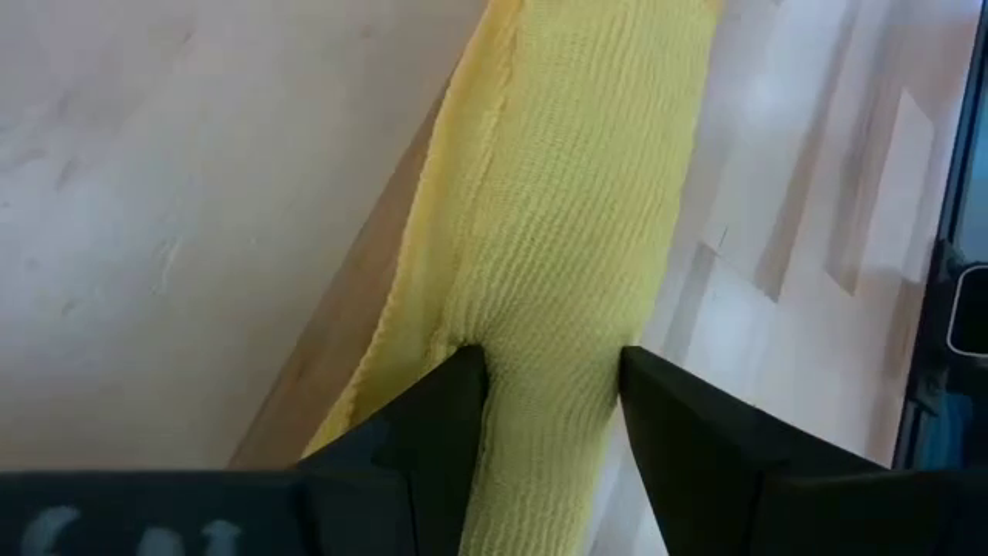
For the arm to point straight at the yellow cloth near (547, 203), its up/down shift in the gripper's own frame is 3.6 cm up.
The depth of the yellow cloth near (547, 203) is 9.9 cm.
